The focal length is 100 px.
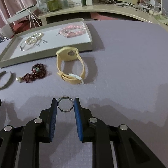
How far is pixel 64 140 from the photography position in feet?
0.43

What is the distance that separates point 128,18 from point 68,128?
2.324ft

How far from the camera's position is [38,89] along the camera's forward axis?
7.38 inches

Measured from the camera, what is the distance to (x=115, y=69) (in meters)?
0.20

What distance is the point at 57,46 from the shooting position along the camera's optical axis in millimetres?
269

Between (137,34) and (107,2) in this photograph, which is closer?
(137,34)

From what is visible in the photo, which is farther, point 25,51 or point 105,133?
point 25,51

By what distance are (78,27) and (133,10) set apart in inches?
22.24

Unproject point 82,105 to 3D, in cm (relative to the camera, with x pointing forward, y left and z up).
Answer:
(16.4, 0.2, -3.5)

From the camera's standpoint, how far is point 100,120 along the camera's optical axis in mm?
82

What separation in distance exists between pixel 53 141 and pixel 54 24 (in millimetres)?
386

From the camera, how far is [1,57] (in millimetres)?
248

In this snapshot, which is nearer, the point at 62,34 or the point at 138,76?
the point at 138,76

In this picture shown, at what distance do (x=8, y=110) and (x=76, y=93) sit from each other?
0.15 meters

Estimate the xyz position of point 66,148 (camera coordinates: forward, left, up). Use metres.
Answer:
(0.125, 0.021, -0.095)

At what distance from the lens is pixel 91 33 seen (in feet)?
0.97

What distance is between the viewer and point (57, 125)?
5.75 inches
